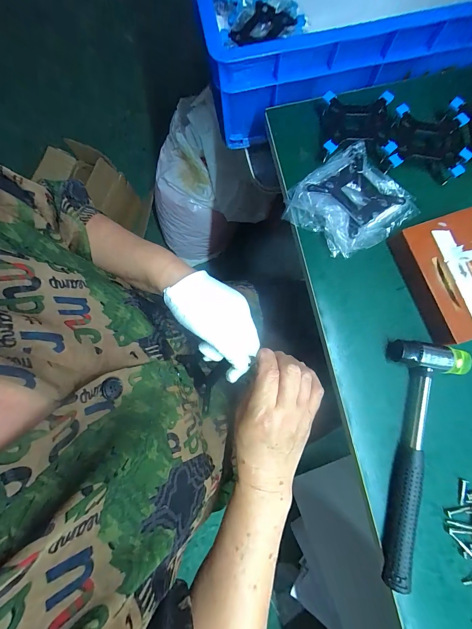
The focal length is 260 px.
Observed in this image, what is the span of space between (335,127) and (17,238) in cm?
38.8

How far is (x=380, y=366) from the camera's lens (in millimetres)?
309

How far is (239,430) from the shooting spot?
10.60 inches

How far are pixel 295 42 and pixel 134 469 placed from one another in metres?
0.47

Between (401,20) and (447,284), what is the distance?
1.063 feet

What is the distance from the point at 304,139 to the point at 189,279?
0.921ft

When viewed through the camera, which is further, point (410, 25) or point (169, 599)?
point (410, 25)

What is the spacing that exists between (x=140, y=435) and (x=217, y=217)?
79.5 centimetres

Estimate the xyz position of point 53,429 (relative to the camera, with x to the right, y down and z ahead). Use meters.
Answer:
(-0.108, 0.068, 0.156)

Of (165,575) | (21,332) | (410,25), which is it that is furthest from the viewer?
(410,25)

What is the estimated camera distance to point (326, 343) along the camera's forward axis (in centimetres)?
30.5

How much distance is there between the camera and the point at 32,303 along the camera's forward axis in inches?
7.64

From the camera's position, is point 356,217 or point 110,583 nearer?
point 110,583

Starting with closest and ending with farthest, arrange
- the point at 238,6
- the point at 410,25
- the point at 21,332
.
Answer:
the point at 21,332, the point at 410,25, the point at 238,6

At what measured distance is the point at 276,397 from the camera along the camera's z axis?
0.26 m

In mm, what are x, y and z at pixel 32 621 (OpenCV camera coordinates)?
(-97, 146, 126)

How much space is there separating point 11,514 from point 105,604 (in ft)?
0.24

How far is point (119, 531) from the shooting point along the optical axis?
17.2 cm

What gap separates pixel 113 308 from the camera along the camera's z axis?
9.65 inches

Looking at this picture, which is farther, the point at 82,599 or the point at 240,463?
the point at 240,463

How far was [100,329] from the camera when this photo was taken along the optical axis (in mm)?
231

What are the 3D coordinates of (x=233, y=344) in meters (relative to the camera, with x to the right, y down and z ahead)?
(-0.002, 0.031, 0.272)

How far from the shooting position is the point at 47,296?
0.20m
